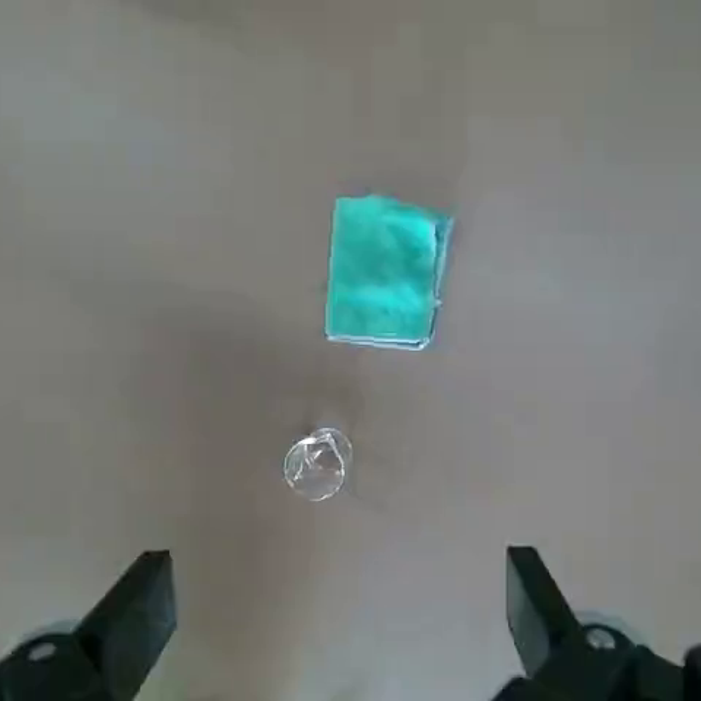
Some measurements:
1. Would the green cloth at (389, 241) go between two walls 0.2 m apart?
Yes
